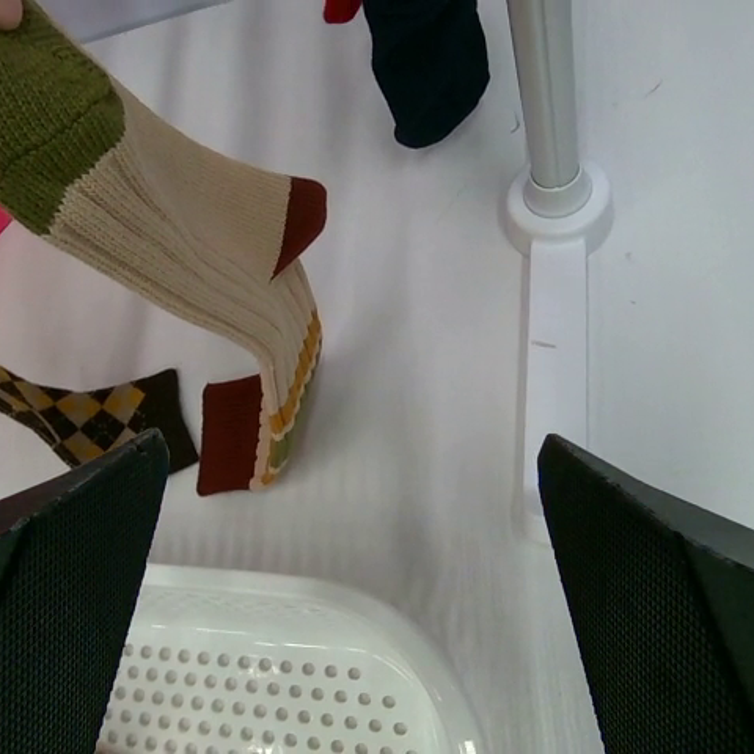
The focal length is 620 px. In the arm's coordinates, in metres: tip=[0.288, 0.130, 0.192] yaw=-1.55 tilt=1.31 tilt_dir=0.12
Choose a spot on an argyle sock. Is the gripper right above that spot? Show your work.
Argyle sock: at (82, 424)
Where the gripper would land: (474, 553)
Gap right in the picture ≈ -0.223 m
Gap up in the picture ≈ 0.077 m
Picture right, in the arm's axes = (cos(yaw), sin(yaw)) = (cos(-1.55), sin(-1.55)) = (0.021, -1.000)
Picture up, in the arm's axes = (-sin(yaw), cos(yaw)) = (1.000, 0.021)
Move = gap right × picture right + gap up × picture up = -0.223 × (0.021, -1.000) + 0.077 × (1.000, 0.021) = (0.072, 0.225) m
New position = tip + move = (0.288, 0.130) + (0.072, 0.225) = (0.360, 0.355) m
Distance to move = √(0.072² + 0.225²) = 0.236 m
Lined up (within 0.02 m)? 0.236 ≥ 0.02, so no
